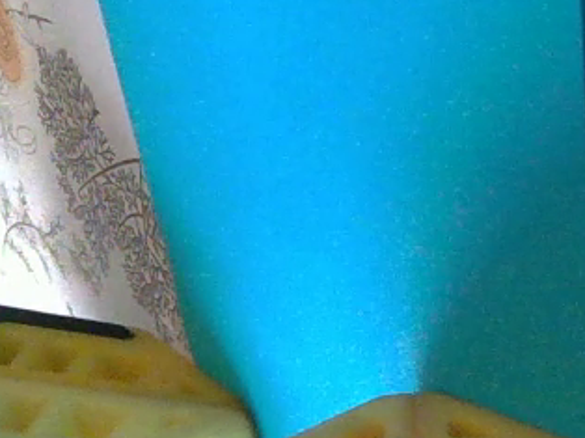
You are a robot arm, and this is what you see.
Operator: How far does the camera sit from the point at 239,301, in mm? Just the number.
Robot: 131
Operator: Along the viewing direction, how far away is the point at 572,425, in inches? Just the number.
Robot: 2.9
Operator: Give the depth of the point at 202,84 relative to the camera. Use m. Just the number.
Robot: 0.114
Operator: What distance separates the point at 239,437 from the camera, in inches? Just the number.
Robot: 5.6
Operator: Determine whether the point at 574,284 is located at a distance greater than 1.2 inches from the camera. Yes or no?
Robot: Yes
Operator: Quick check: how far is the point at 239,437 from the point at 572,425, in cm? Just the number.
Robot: 8.2
